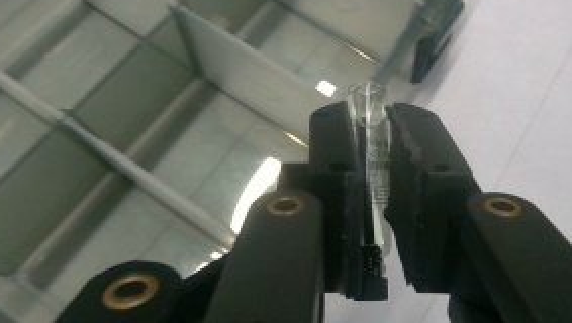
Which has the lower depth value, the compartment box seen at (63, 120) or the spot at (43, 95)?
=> the compartment box seen at (63, 120)
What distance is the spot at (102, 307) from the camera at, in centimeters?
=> 6.2cm
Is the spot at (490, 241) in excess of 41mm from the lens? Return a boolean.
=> true
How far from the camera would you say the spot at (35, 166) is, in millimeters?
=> 132mm
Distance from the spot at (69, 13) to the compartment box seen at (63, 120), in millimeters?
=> 85mm
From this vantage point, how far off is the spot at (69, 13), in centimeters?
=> 19.4cm
